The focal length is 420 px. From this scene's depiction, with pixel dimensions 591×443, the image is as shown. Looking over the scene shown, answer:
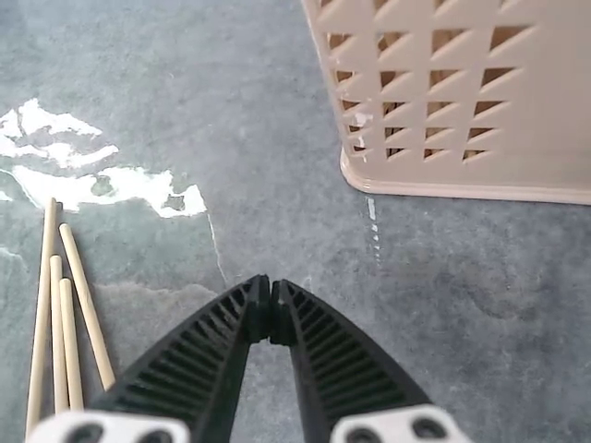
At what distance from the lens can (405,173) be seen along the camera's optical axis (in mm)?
190

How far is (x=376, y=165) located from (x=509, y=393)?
0.352ft

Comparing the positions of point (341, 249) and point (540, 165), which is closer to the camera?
point (540, 165)

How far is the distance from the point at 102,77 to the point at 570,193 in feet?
0.953

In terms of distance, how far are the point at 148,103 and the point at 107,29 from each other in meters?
0.088

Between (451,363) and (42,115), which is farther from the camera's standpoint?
(42,115)

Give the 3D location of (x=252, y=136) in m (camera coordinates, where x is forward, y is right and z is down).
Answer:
(0.240, -0.030, -0.050)

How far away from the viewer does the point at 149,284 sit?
0.219 m

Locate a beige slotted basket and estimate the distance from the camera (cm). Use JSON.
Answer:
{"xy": [462, 102], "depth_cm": 13.9}

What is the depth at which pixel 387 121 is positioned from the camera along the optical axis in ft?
0.508

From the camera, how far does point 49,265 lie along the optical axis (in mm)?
239

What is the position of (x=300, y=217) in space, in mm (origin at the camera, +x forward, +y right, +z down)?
(214, -2, -2)

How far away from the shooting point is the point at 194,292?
8.33 inches

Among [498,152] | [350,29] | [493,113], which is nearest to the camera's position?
[350,29]

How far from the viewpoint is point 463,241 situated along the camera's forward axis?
0.190 m

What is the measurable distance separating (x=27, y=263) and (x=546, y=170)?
273 millimetres

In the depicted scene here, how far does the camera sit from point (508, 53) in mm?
116

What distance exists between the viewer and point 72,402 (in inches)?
7.89
